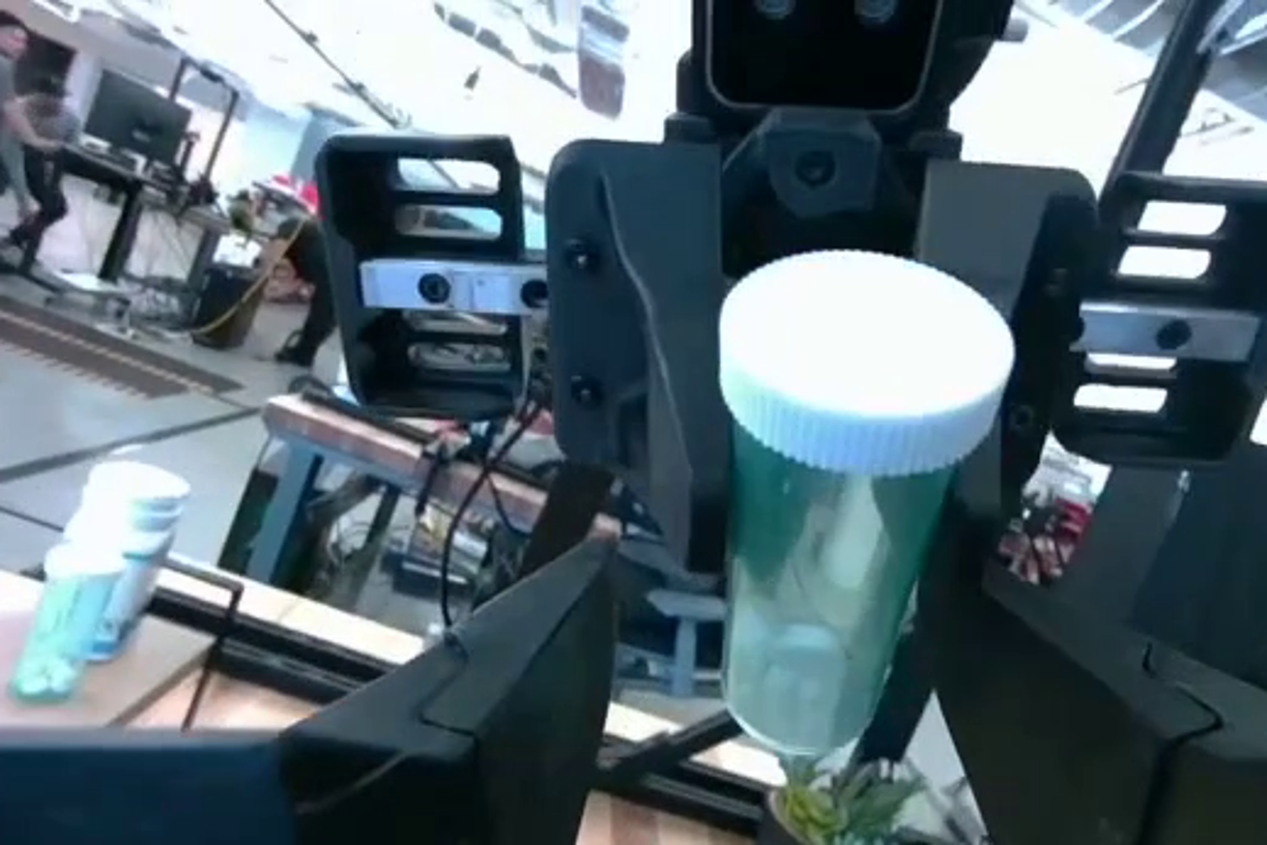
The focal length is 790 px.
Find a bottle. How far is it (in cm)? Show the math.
Pixel: (81, 567)
Endpoints: (46, 701), (89, 549)
Size in pixels = sqrt((89 - 46)^2 + (701 - 549)^2) = 158 px
Physical size: about 6.4 cm
Distance from the camera = focal length * physical size / size in pixels = 790 * 6.4 / 158 = 32.0 cm
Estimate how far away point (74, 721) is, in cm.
32.4
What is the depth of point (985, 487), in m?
0.097
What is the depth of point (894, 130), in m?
0.180
